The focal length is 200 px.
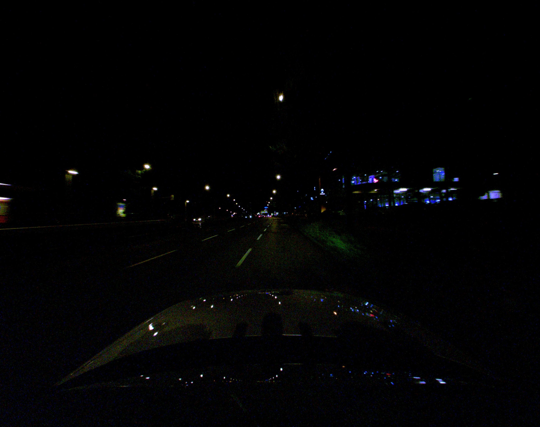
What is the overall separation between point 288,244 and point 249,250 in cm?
226

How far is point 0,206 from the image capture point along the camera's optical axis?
39.1ft

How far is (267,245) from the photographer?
9529 mm

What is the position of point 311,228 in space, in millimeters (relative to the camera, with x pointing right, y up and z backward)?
(2484, -1059, -13282)

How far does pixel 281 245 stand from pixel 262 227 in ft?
41.2

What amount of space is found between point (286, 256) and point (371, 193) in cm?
4792

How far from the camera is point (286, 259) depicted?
21.6 feet

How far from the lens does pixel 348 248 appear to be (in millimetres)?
6409

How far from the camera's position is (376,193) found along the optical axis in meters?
46.5

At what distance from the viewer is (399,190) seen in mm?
44025

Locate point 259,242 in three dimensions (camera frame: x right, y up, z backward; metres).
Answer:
(-0.79, -1.57, -10.72)

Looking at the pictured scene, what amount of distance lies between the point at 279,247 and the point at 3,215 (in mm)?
16758

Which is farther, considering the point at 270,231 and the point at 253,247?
the point at 270,231

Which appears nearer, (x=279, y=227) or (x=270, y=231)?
(x=270, y=231)

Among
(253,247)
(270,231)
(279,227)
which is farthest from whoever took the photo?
(279,227)

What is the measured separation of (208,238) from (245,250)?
506 centimetres

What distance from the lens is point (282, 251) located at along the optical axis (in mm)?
8090

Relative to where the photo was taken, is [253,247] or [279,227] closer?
[253,247]

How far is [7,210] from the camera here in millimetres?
12245

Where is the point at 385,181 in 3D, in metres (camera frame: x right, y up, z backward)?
(20.19, 5.45, -36.57)

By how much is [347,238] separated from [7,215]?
19527 millimetres

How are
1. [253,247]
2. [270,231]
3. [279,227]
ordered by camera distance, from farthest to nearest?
[279,227], [270,231], [253,247]

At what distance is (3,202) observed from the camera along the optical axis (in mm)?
12076
